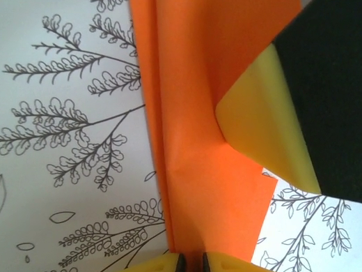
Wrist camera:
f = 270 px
pre-approach gripper alignment for the paper at (200, 157) - 0.2 cm right; 3.5 cm up.
the table cover at (53, 101) from gripper fingertips - 6.8 cm.
the paper at (200, 157) depth from viewpoint - 9.0 cm.
